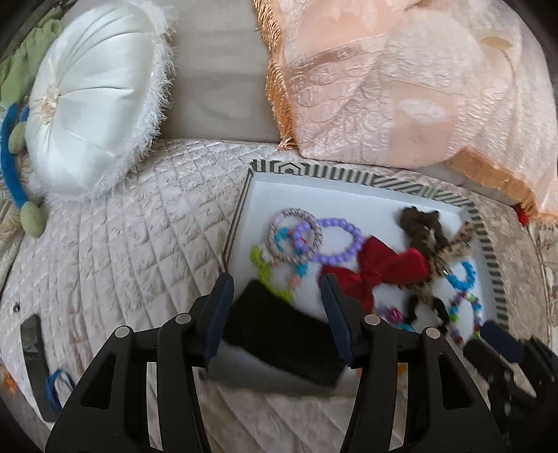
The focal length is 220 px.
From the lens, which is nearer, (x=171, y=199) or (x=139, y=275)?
(x=139, y=275)

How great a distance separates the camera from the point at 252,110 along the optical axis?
0.317m

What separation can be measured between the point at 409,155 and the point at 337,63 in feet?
0.549

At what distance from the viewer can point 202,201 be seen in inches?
10.16

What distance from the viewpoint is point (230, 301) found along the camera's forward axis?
107 mm

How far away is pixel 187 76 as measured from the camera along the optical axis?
27.3 centimetres

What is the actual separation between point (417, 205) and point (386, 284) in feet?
0.454

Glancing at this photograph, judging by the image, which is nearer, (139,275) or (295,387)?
(295,387)

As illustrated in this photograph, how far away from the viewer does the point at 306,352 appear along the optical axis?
138mm

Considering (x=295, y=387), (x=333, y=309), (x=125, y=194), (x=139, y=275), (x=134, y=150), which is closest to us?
(x=333, y=309)

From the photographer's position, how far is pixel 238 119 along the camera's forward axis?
33.7cm

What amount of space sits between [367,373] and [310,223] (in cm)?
18.1

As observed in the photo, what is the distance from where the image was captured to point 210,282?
0.199 metres

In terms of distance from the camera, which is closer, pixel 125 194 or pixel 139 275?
pixel 139 275

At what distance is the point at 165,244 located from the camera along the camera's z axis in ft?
0.726

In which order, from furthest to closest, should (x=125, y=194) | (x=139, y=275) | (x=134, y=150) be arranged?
(x=125, y=194) → (x=134, y=150) → (x=139, y=275)

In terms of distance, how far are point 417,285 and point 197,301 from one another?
7.49 inches

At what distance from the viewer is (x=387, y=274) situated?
0.176m

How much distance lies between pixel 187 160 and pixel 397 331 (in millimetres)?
343

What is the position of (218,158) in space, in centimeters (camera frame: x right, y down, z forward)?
(-9.1, -11.0, 31.8)

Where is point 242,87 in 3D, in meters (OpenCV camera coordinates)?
(-0.054, -0.225, 0.288)

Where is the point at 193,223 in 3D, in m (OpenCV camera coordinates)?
(-0.096, -0.006, 0.238)

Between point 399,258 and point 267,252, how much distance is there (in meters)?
0.128
